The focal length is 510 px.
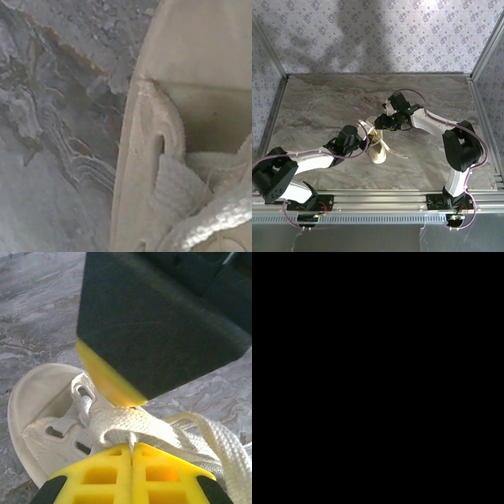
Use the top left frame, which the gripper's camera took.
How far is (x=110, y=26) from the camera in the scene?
223 mm

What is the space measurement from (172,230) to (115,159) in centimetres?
10.3

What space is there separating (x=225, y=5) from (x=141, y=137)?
0.04m

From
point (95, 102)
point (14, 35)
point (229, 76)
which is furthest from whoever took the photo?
point (14, 35)

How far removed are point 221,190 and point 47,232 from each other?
15.1 cm

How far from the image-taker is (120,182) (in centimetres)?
15.1

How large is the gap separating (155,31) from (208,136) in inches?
1.30

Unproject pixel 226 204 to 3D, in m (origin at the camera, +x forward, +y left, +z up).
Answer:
(0.114, -0.023, -0.018)

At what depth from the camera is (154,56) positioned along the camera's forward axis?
5.54 inches

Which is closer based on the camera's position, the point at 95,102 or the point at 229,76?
the point at 229,76

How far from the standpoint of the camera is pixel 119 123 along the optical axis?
0.22 metres

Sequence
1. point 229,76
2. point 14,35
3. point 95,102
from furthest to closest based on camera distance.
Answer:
point 14,35 > point 95,102 > point 229,76

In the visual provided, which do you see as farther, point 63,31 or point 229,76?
point 63,31

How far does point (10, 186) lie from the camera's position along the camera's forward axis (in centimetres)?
27.3

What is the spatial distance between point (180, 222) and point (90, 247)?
0.12 meters

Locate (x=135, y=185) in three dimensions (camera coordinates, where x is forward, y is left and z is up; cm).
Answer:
(14.4, -0.3, -1.7)

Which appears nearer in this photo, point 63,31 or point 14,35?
point 63,31

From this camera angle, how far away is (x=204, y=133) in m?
0.13

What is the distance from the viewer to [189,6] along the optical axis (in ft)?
0.43

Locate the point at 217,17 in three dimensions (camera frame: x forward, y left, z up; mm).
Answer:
(125, -23, 26)

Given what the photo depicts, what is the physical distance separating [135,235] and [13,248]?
0.515ft

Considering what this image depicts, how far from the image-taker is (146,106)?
0.470 feet

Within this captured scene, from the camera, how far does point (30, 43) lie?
0.852 feet
